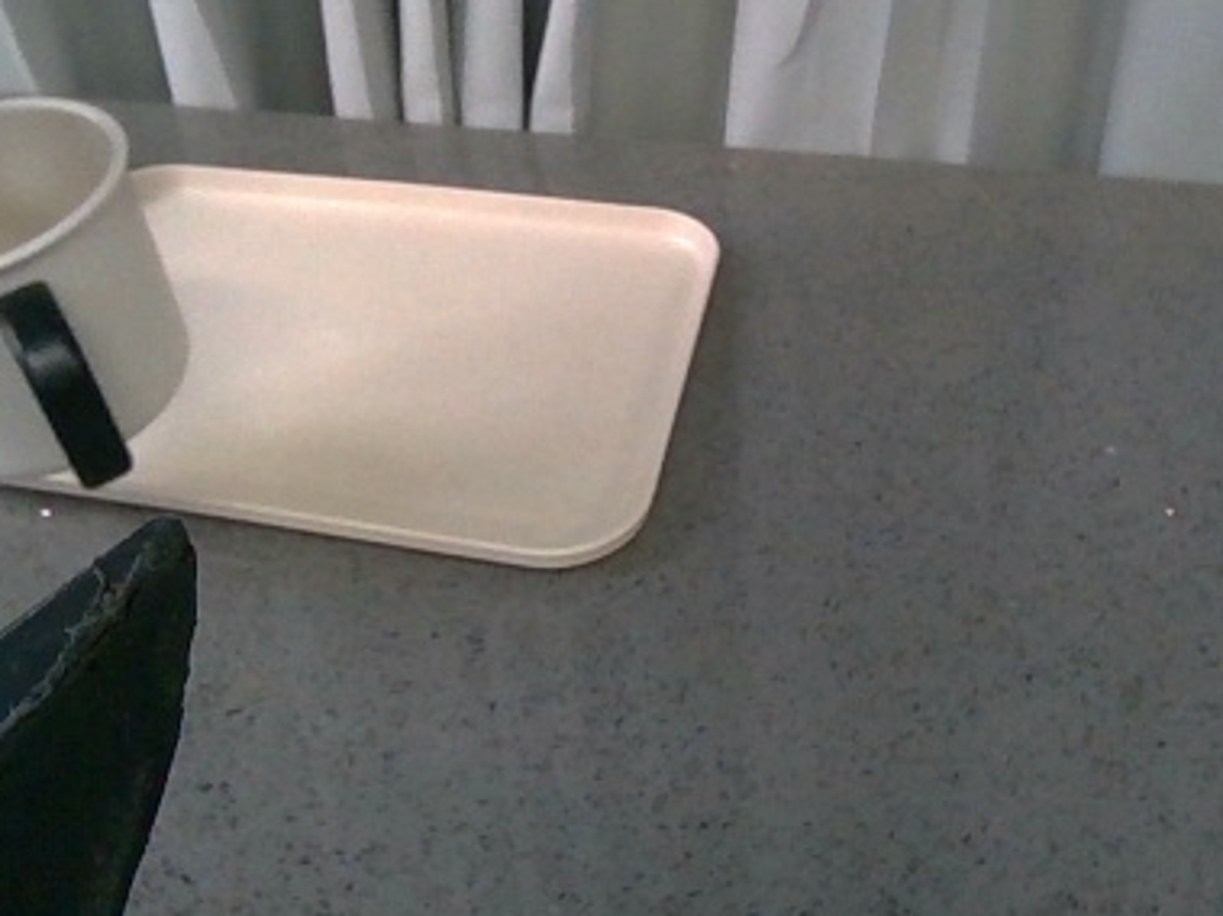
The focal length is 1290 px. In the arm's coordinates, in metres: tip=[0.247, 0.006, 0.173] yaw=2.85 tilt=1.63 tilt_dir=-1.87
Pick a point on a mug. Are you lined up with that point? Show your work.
Mug: at (17, 320)
Where the gripper would land if lowered vertically: below the image
Error right in the image: about -0.180 m
Error up in the image: about 0.233 m
Image right, in the arm's axes = (cos(yaw), sin(yaw)) = (cos(2.85), sin(2.85)) = (-0.958, 0.287)
Image up, in the arm's axes = (-sin(yaw), cos(yaw)) = (-0.287, -0.958)
Move = error right * image right + error up * image up = -0.180 * (-0.958, 0.287) + 0.233 * (-0.287, -0.958) = (0.106, -0.275) m
Goal = tip + move = (0.247, 0.006) + (0.106, -0.275) = (0.353, -0.269) m
Length of the move = sqrt(0.106^2 + (-0.275)^2) = 0.295 m
Lined up (within 0.02 m)? 0.295 >= 0.02, so no
